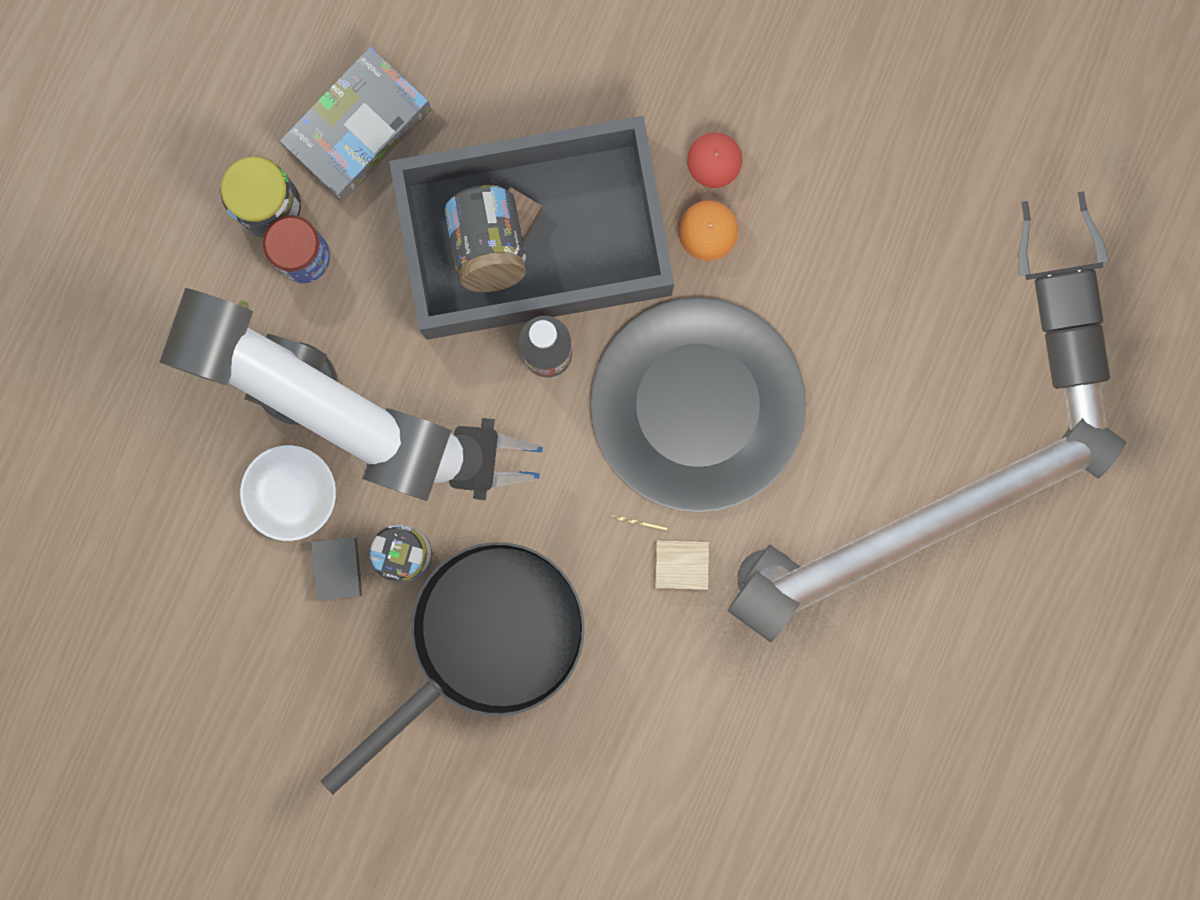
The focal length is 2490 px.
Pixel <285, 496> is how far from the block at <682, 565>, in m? Around 0.48 meters.
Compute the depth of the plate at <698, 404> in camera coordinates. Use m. Around 3.00 meters.
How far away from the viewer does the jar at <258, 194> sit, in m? Around 2.88 meters.
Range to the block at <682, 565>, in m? Around 2.96 meters.
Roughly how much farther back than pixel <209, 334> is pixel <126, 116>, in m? Around 0.51 meters.
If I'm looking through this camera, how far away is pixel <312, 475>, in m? Around 2.99 meters.
